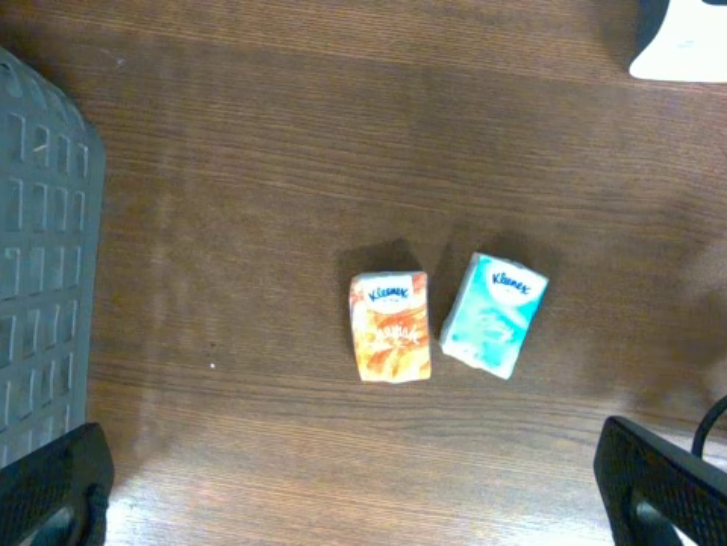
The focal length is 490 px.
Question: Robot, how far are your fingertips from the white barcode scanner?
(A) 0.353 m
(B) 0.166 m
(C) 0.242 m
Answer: A

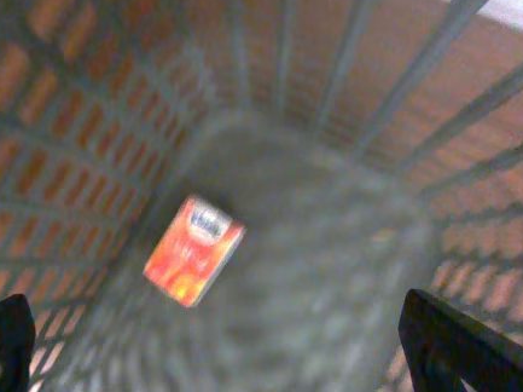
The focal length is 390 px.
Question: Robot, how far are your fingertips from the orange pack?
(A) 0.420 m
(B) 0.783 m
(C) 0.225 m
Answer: C

